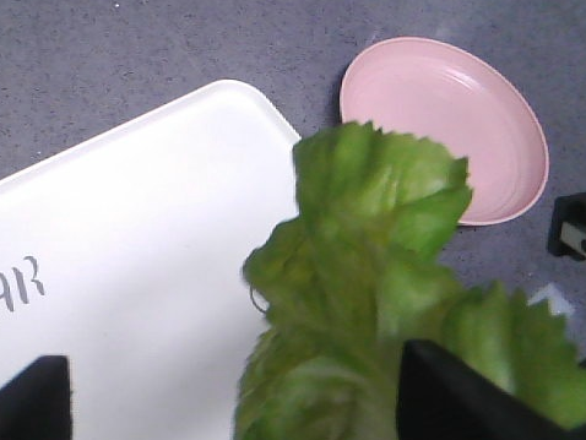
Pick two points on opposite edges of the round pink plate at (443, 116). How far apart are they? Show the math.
Actual span ≈ 19.7 cm
Edge pixels: (366, 49), (538, 197)
Span in the image = √((538 - 366)² + (197 - 49)²) = 227 px
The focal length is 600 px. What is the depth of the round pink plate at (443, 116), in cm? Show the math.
Distance from the camera = focal length × actual span / span in the image = 600 × 19.7 / 227 = 52.1 cm
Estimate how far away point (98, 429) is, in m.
0.38
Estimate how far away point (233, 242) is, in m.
0.46
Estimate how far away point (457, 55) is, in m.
0.58
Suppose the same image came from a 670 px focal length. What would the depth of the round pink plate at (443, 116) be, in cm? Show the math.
Distance from the camera = focal length × actual span / span in the image = 670 × 19.7 / 227 = 58.1 cm
